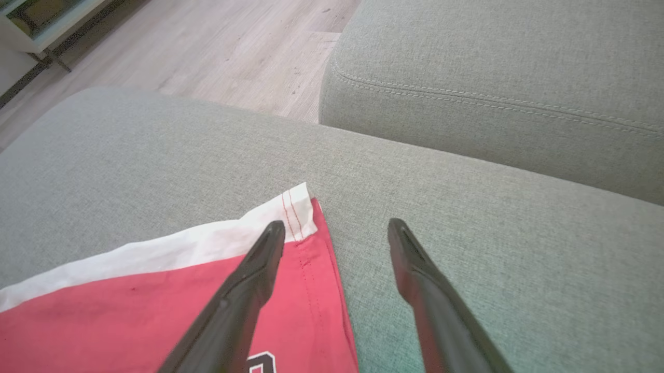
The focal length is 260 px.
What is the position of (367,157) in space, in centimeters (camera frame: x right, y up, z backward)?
(2.8, 4.0, -20.4)

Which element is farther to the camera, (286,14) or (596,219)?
(286,14)

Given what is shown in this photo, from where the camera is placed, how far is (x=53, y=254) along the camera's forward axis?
22.4 cm

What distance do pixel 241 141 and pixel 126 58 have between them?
1.794 metres

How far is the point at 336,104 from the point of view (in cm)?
34.9

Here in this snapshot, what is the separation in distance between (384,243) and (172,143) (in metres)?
0.244

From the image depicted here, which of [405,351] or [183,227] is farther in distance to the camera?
[183,227]

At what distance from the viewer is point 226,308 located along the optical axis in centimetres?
6.6

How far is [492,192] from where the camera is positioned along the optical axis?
0.166m

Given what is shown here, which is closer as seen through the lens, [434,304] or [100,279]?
[434,304]

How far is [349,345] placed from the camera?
0.133 m

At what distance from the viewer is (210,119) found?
27.8 centimetres

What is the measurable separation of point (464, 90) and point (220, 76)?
108.1cm

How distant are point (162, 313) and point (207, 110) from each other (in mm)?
232

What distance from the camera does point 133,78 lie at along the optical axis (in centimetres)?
126.1

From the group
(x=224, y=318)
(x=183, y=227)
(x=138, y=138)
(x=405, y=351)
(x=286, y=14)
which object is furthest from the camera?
(x=286, y=14)

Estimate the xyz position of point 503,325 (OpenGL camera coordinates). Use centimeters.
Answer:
(8.4, -5.8, -12.3)

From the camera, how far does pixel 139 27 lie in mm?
1626

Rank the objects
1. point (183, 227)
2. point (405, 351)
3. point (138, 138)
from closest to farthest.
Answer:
point (405, 351), point (183, 227), point (138, 138)

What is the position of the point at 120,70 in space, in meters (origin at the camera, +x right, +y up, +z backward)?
(-1.168, 0.758, -1.359)

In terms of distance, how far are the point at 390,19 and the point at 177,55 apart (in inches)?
53.88

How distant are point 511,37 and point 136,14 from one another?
2.473 meters

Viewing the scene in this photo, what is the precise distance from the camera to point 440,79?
276 millimetres
